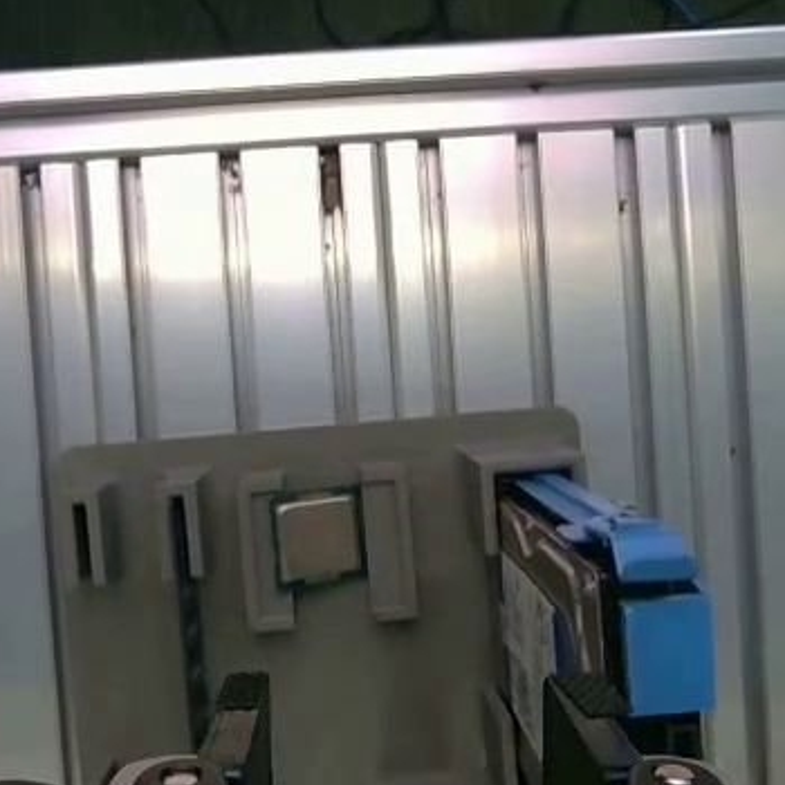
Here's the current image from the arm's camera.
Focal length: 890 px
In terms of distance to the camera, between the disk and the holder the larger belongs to the holder.
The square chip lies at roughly 34 centimeters from the camera.
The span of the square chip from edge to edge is 3 centimeters.
